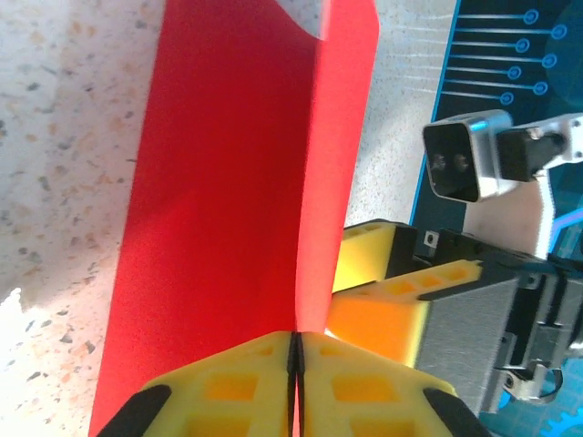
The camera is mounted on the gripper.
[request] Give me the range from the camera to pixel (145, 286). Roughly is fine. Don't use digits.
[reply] one hundred nine millimetres
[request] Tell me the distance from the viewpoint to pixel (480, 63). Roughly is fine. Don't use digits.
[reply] five hundred forty-three millimetres
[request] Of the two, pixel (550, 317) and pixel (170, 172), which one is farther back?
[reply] pixel (550, 317)
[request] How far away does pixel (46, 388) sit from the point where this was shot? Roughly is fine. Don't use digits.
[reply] ninety-three millimetres
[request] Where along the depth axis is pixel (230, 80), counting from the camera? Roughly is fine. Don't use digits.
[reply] one hundred fourteen millimetres
